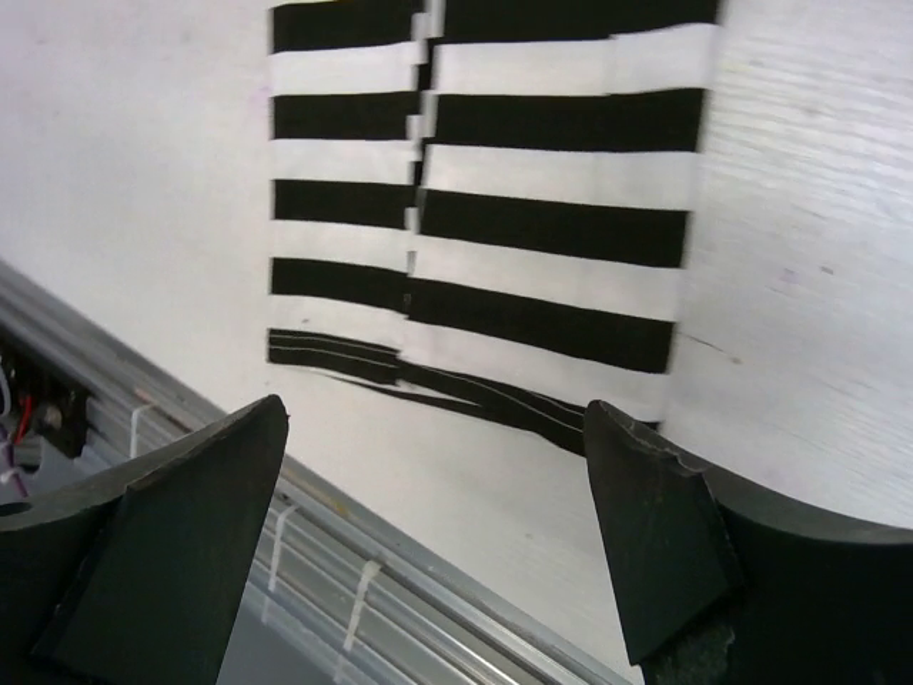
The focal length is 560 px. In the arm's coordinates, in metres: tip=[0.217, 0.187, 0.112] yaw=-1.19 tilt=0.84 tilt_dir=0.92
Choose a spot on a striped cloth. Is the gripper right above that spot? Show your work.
Striped cloth: at (537, 291)
Spot straight below the gripper: (557, 352)
Gap right in the picture ≈ -0.010 m
Gap up in the picture ≈ 0.024 m
Picture right, in the arm's axes = (cos(yaw), sin(yaw)) = (cos(-1.19), sin(-1.19)) = (0.372, -0.928)
Picture up, in the arm's axes = (-sin(yaw), cos(yaw)) = (0.928, 0.372)
Move = gap right × picture right + gap up × picture up = -0.010 × (0.372, -0.928) + 0.024 × (0.928, 0.372) = (0.019, 0.018) m
New position = tip + move = (0.217, 0.187) + (0.019, 0.018) = (0.236, 0.205) m
Distance to move = √(0.019² + 0.018²) = 0.026 m
Lined up (within 0.02 m)? 0.026 ≥ 0.02, so no
